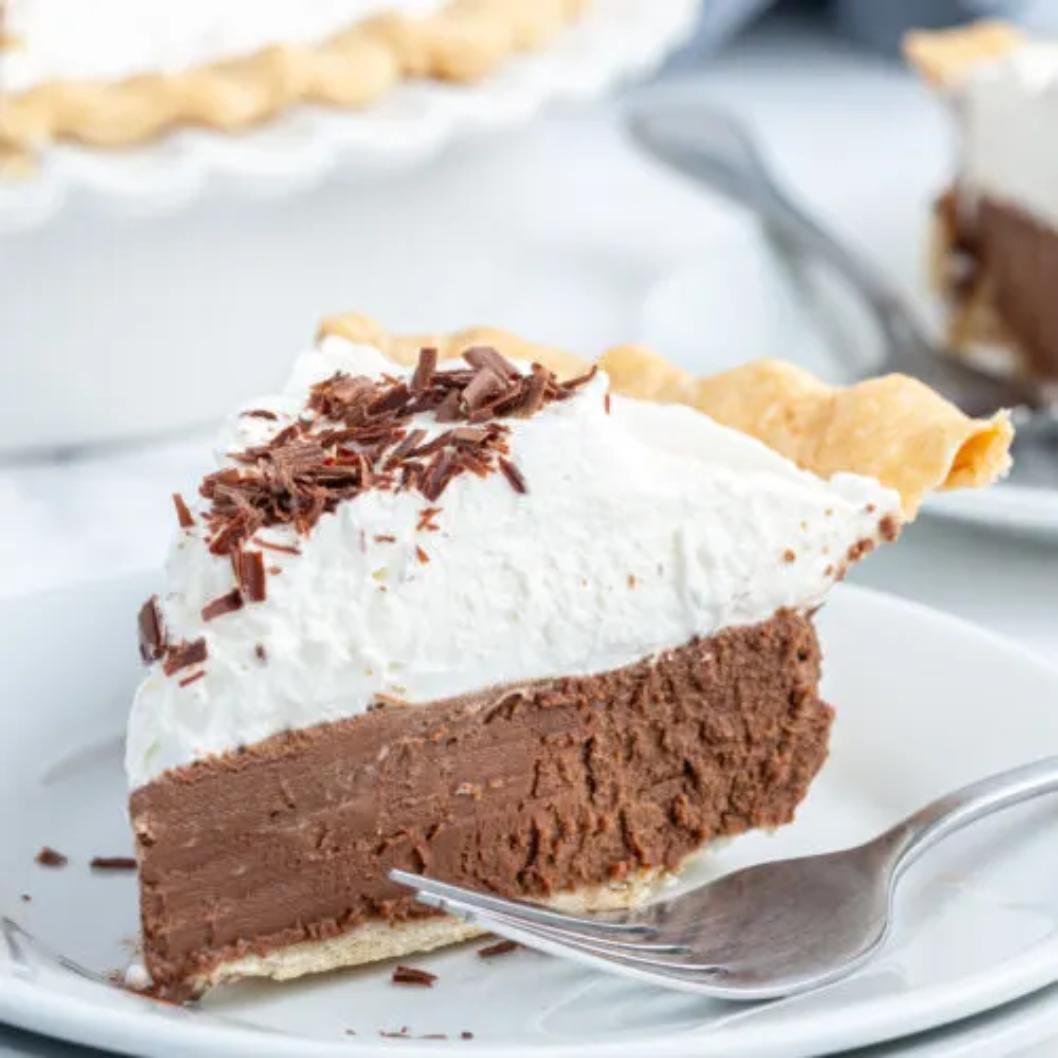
From the viewpoint of this photo, the slice of pie at (496, 635) is 37 cm away.
Looking through the camera, the swirl of whipped cream at (496, 568) is about 37 cm away.
The depth of the chocolate pie filling at (481, 796) is 38 cm.
Along the camera's viewing axis, the bottom crust at (413, 936) is 38 cm out.
